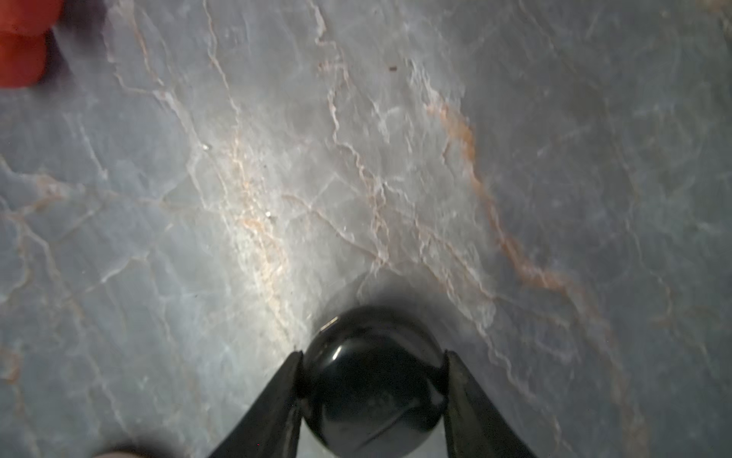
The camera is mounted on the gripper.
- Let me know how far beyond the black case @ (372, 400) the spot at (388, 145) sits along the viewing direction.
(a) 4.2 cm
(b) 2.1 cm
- (b) 2.1 cm
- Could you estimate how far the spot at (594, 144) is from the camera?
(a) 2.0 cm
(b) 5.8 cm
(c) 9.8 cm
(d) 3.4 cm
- (c) 9.8 cm
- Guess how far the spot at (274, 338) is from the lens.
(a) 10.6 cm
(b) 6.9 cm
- (a) 10.6 cm
